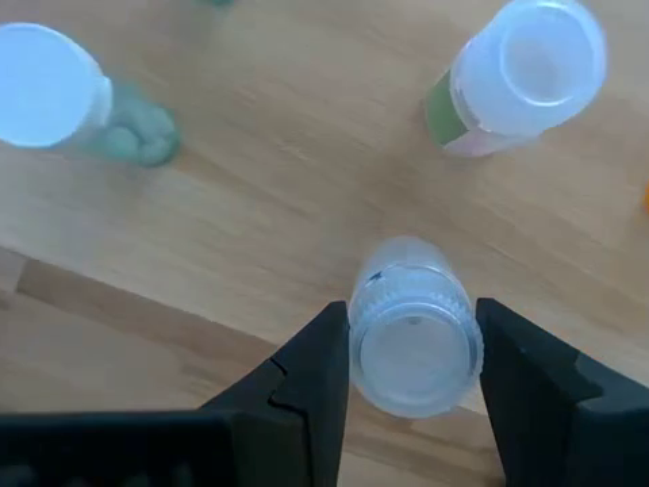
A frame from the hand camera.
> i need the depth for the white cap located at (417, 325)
around 9.0 centimeters
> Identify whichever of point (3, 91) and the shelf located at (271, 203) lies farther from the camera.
the shelf located at (271, 203)
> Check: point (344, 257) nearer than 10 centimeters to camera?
no
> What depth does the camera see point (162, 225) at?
around 16.4 centimeters
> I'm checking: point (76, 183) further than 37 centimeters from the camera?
no
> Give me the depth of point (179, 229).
around 16.4 centimeters
